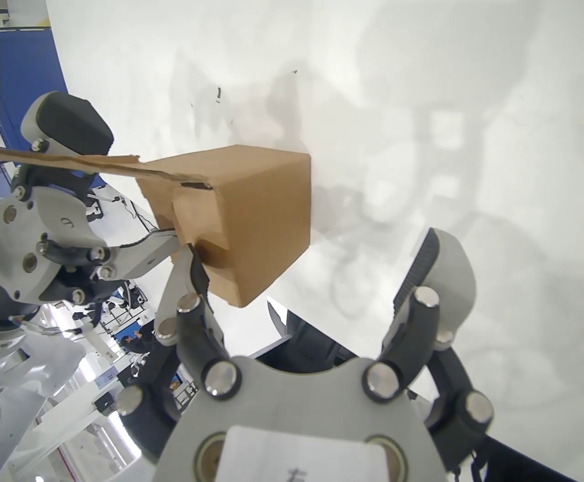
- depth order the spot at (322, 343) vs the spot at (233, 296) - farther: spot at (322, 343)
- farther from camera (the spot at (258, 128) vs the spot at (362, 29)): spot at (258, 128)
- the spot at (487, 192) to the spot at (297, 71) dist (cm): 13
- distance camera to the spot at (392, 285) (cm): 16
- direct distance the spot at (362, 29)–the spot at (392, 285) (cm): 16
